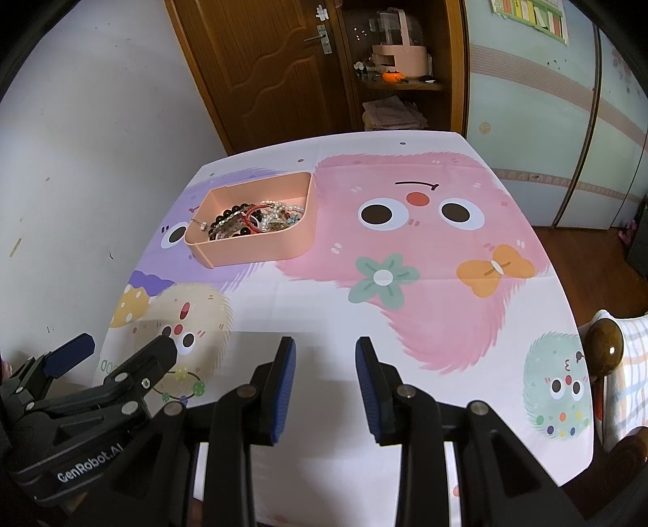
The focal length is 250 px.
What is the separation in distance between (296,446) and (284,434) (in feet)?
0.049

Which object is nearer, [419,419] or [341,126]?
[419,419]

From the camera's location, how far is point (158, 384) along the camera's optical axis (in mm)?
227

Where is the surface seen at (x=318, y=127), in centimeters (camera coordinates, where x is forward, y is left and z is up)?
(132.8, 4.1, 94.2)

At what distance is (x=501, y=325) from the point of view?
0.649ft

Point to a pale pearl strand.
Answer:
(276, 209)

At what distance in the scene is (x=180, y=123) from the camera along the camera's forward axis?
96.3 cm

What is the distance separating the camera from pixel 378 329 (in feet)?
0.743

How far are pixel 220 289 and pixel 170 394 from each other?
145mm

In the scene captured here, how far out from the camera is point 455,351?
0.197m

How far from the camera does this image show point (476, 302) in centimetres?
21.9

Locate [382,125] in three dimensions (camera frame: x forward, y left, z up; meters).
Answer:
(0.961, -0.265, 0.705)

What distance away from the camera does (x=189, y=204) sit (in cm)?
45.1

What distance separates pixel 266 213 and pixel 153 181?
937mm

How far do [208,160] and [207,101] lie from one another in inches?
16.14

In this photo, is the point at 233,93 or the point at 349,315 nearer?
the point at 349,315

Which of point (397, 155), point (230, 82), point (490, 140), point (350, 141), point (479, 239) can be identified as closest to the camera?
point (479, 239)

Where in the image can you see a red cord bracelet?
(250, 211)

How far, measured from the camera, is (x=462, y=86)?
0.548 meters
